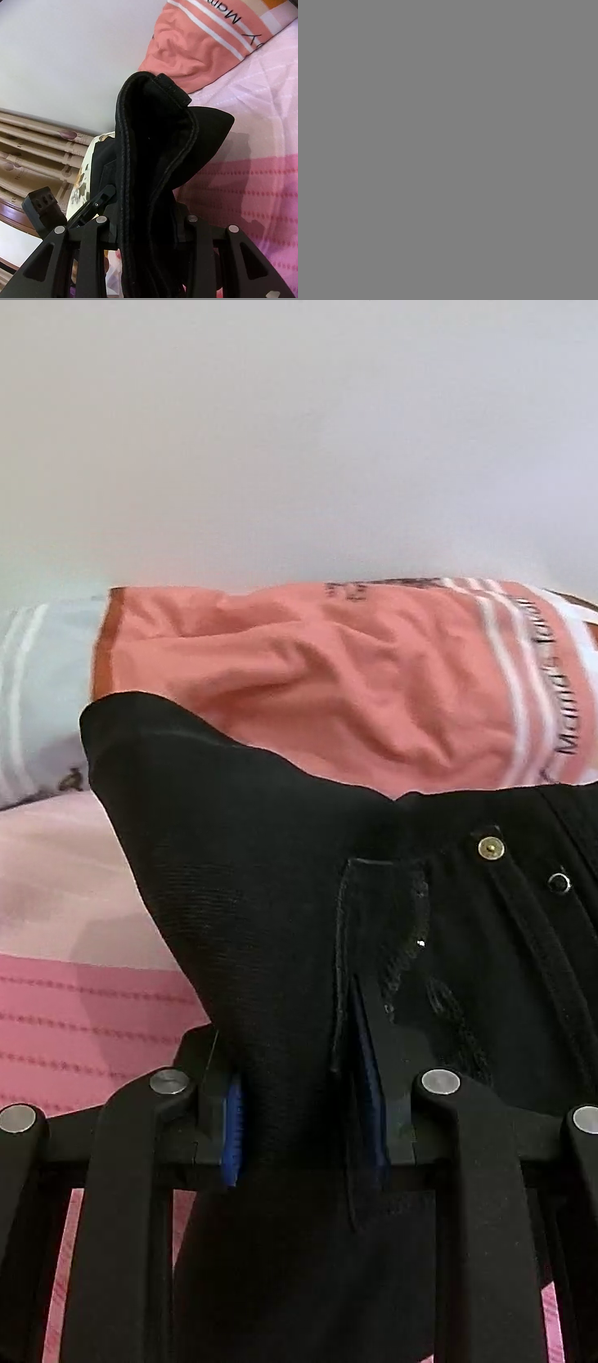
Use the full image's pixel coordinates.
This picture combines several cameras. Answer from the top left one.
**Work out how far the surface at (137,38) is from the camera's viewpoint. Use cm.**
~28.8 centimetres

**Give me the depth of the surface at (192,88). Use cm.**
~23.3 centimetres

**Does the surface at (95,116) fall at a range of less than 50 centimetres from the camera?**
No

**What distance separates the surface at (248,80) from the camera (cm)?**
~12.9 centimetres

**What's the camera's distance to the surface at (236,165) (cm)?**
~13.4 centimetres

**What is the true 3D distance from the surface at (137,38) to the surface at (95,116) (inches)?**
~22.2 inches

